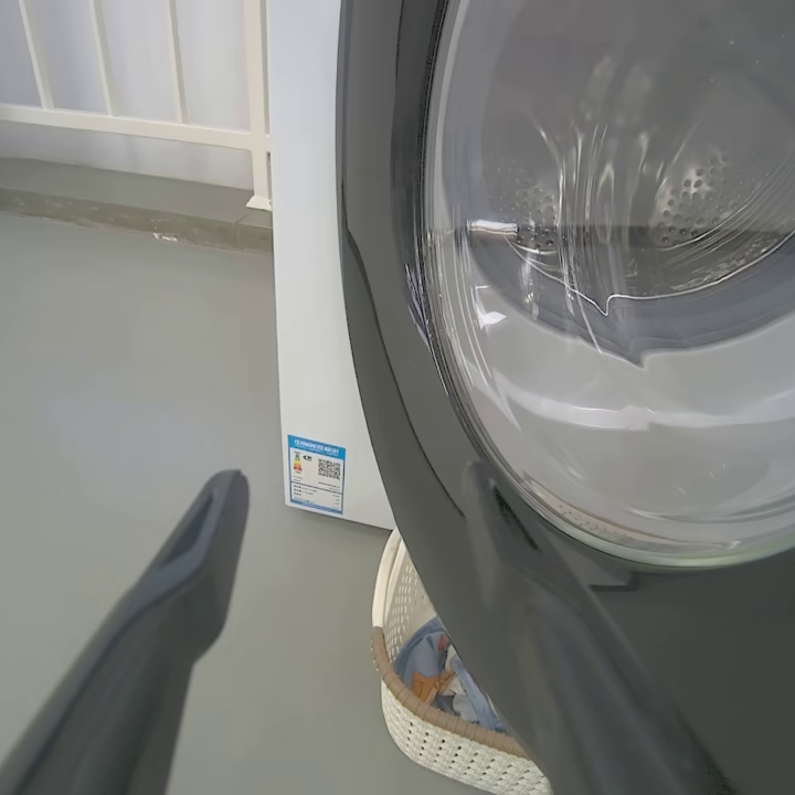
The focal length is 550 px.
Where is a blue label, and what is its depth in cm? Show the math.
Location: (316, 474)
Edges: (288, 474), (345, 476)
Apparent size = √((345 - 288)² + (476 - 474)²) = 57 px
Physical size ≈ 6.2 cm
Distance = focal length × physical size / apparent size = 550 × 6.2 / 57 = 59.8 cm
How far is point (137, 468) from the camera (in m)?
0.66
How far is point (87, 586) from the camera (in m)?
0.54
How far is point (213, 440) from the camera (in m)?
0.71
